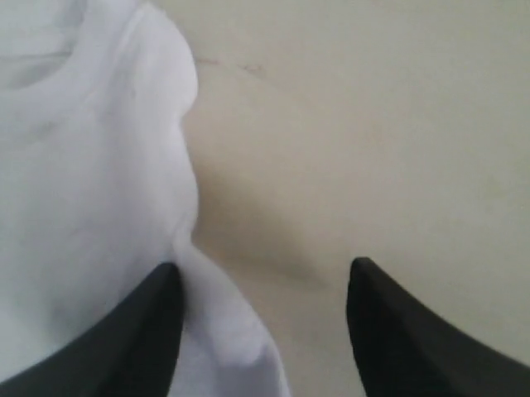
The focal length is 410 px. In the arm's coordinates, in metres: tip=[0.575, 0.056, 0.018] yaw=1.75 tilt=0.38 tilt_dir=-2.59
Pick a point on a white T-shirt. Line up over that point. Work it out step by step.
White T-shirt: pixel (98, 78)
Going straight down, the gripper lands at: (273, 284)
Error right in the picture ≈ -0.058 m
Error up in the picture ≈ 0.066 m
Picture right, in the arm's axes = (cos(yaw), sin(yaw)) = (cos(1.75), sin(1.75)) = (-0.178, 0.984)
Picture up, in the arm's axes = (-sin(yaw), cos(yaw)) = (-0.984, -0.178)
Move = error right × picture right + error up × picture up = -0.058 × (-0.178, 0.984) + 0.066 × (-0.984, -0.178) = (-0.055, -0.069) m
Goal = tip + move = (0.575, 0.056) + (-0.055, -0.069) = (0.520, -0.013) m
Distance to move = √((-0.055)² + (-0.069)²) = 0.088 m
Lined up to begin with (within 0.02 m)? 0.088 ≥ 0.02, so no
